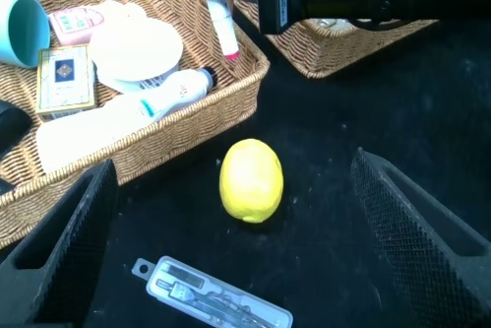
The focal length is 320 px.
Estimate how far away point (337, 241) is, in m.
0.312
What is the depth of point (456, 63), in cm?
43.7
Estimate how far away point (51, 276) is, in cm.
7.1
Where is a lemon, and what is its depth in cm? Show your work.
Location: (251, 180)
Opposite edges: (251, 138), (251, 223)
Size in pixels = 223 - 138 = 85 px
Real size ~ 7.9 cm
Distance = focal length * real size / size in pixels = 320 * 7.9 / 85 = 29.7 cm
